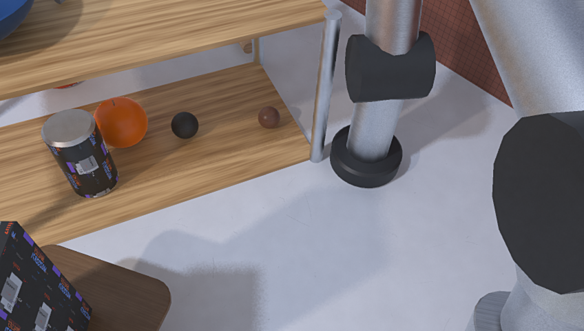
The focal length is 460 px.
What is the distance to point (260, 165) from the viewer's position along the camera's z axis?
709 mm

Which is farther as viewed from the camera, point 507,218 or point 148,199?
point 148,199

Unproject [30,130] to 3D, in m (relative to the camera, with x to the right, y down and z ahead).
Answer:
(-0.419, -0.056, 0.736)

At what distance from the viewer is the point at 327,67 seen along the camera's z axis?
0.57 meters

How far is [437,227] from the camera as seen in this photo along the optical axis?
2.163 ft

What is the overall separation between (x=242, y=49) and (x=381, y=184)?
0.38m

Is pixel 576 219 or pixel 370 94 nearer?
pixel 576 219

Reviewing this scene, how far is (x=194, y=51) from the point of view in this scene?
0.48 metres

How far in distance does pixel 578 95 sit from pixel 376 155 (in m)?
0.45

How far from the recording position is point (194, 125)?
713mm

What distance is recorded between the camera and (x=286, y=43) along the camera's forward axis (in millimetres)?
904

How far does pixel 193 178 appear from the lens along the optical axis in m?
0.69

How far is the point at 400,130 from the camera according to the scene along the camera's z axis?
77.2 centimetres

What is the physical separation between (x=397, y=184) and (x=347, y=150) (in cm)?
9.4

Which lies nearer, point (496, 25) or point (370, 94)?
point (496, 25)

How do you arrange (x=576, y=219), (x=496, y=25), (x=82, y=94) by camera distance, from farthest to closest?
(x=82, y=94) → (x=496, y=25) → (x=576, y=219)

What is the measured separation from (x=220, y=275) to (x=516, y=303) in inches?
15.78

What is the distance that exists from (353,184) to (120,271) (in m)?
0.35

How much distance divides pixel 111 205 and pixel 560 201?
0.59m

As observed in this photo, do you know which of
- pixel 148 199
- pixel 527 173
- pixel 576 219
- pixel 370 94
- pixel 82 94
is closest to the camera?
pixel 576 219

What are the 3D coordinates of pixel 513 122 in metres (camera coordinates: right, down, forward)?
(0.383, -0.074, 0.792)

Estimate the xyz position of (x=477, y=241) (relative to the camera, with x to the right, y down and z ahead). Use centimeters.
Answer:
(26.2, 10.7, 64.8)

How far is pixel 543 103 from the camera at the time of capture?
232mm
